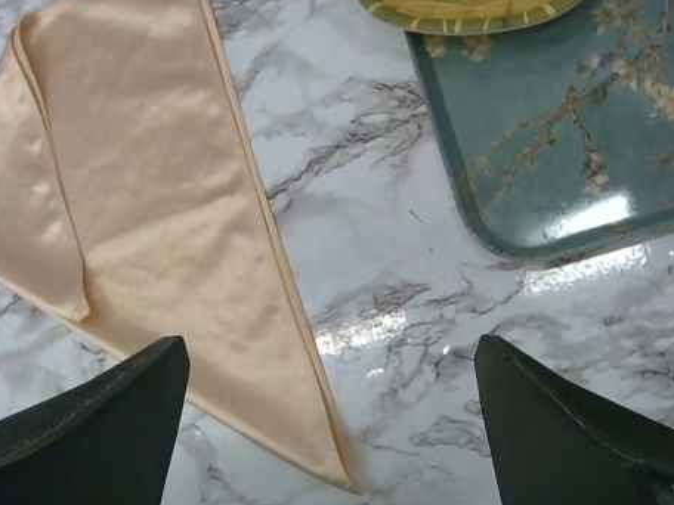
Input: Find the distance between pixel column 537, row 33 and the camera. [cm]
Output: Depth: 37.9 cm.
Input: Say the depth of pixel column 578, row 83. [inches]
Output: I'd estimate 14.4 in.
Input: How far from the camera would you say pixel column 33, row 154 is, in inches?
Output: Estimated at 20.5 in.
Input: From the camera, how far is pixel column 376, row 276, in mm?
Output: Roughly 396 mm.
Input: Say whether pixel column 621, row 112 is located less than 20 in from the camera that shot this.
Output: yes
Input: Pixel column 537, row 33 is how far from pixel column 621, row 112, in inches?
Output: Looks like 3.0 in.
